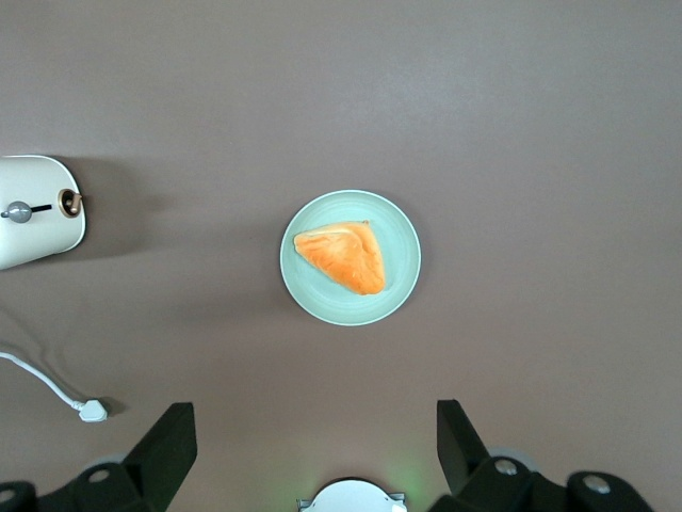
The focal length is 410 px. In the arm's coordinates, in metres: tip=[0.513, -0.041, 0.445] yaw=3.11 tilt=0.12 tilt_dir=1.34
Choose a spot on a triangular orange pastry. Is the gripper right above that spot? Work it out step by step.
Triangular orange pastry: pixel (342, 250)
Where the gripper would land: (347, 217)
Offset right in the picture ≈ -0.006 m
Offset up in the picture ≈ -0.037 m
Picture right, in the arm's axes = (cos(yaw), sin(yaw)) = (cos(3.11), sin(3.11)) = (-1.000, 0.032)
Picture up, in the arm's axes = (-sin(yaw), cos(yaw)) = (-0.032, -1.000)
Move = offset right × picture right + offset up × picture up = -0.006 × (-1.000, 0.032) + (-0.037) × (-0.032, -1.000) = (0.007, 0.037) m
Goal = tip + move = (0.513, -0.041) + (0.007, 0.037) = (0.520, -0.004) m
Length of the move = √(0.007² + 0.037²) = 0.038 m
Lined up (within 0.02 m)? 0.038 ≥ 0.02, so no
